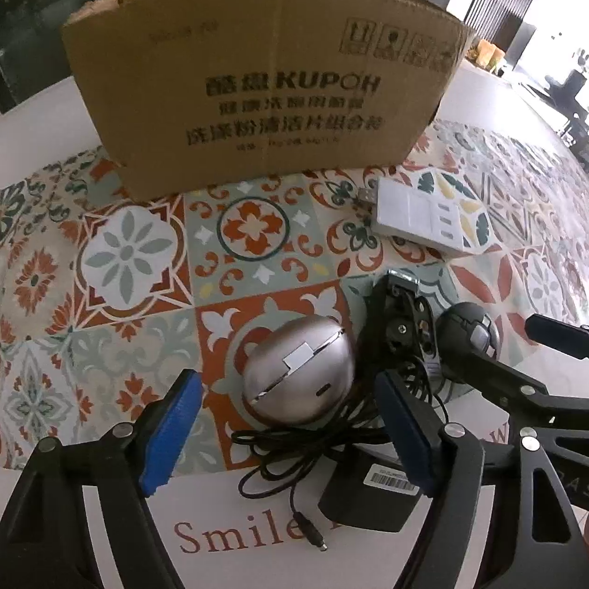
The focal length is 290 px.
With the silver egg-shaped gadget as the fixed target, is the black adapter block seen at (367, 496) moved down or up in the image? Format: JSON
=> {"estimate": "up"}
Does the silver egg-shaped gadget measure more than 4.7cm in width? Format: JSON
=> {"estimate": true}
